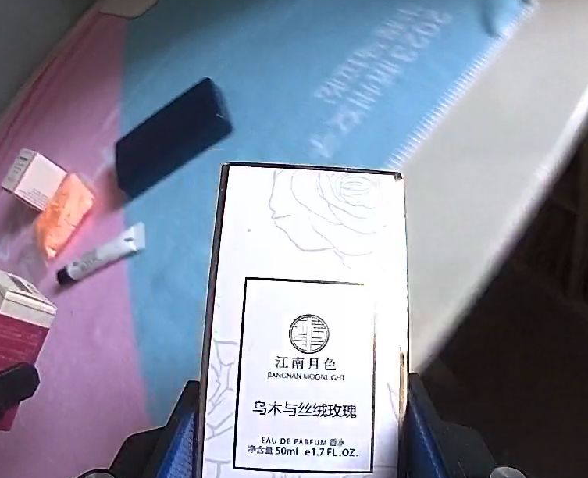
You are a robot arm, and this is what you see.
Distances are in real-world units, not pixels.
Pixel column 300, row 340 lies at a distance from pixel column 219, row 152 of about 228mm.
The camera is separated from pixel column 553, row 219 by 686mm.
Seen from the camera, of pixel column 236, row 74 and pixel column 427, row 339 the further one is pixel column 236, row 74.
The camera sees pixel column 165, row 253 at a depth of 294mm.
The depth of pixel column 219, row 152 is 313mm.
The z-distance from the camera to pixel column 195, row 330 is 256mm.
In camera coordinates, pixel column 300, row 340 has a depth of 105mm.
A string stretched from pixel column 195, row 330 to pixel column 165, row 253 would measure 62mm.
